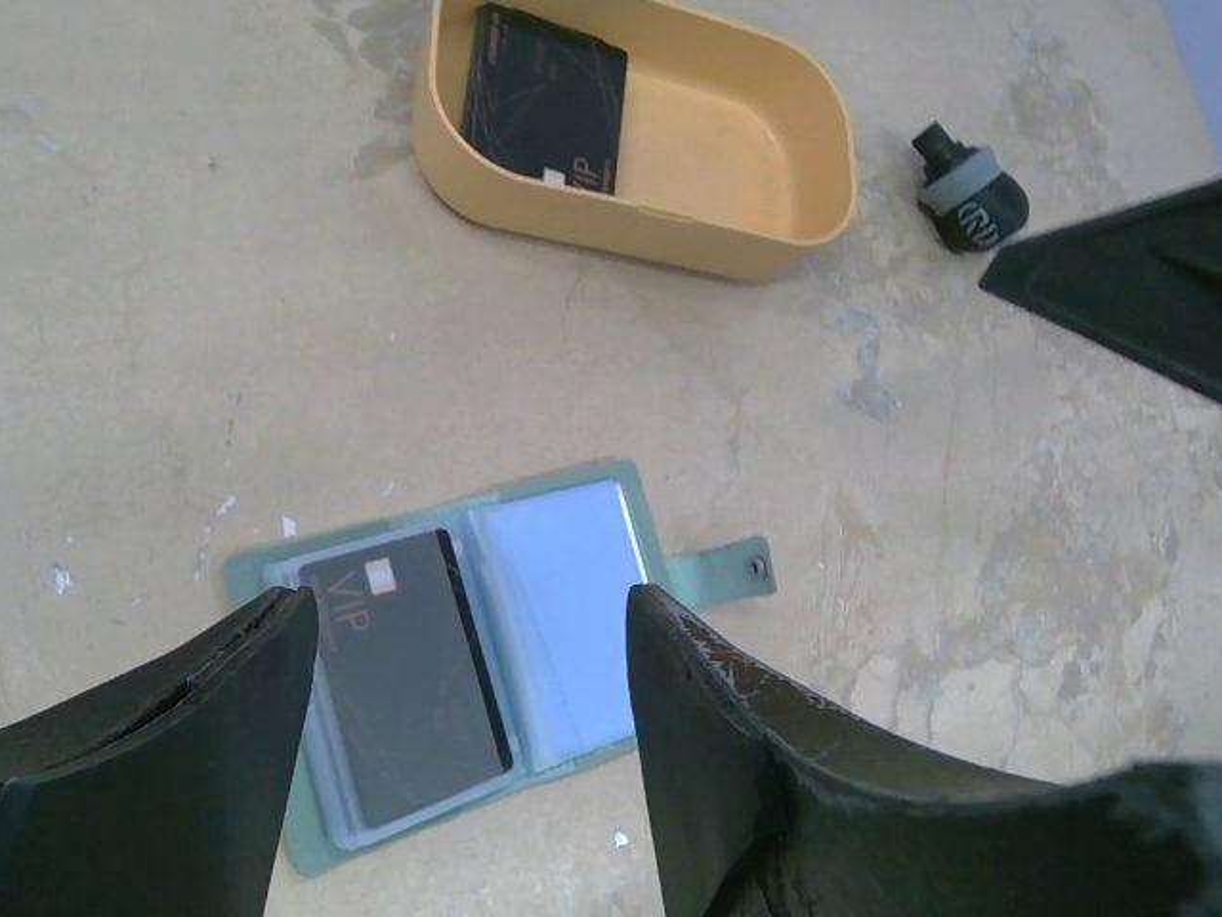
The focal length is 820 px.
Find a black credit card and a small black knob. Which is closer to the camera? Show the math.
Black credit card: at (400, 648), depth ~ 26.9 cm
Small black knob: at (972, 199), depth ~ 39.8 cm
Compare the depths: 26.9 < 39.8
Answer: black credit card
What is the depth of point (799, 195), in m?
0.38
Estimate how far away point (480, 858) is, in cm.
28.0
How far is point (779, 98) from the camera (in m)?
0.38
